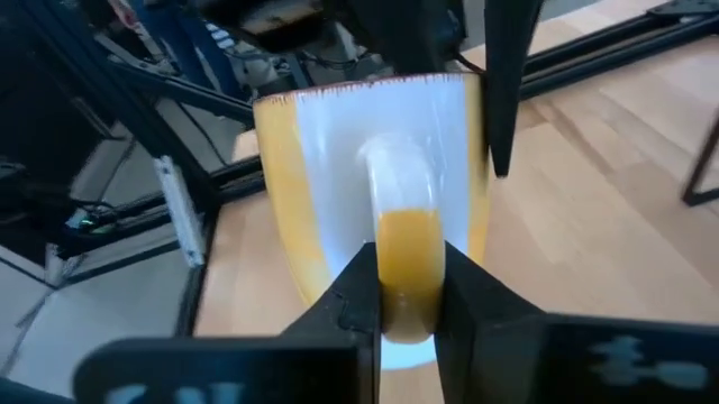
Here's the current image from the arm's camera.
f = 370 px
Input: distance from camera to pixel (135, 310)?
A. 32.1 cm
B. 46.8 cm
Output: B
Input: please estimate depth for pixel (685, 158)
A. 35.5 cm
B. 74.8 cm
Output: A
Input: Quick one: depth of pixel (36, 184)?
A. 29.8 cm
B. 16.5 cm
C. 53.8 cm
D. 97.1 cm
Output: C
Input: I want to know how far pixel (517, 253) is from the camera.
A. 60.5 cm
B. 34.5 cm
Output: B
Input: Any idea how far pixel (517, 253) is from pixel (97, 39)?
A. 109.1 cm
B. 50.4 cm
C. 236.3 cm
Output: B
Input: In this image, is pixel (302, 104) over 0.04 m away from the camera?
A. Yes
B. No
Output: A
